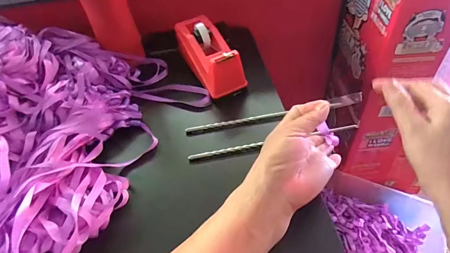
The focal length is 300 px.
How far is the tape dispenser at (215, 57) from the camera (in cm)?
47.4
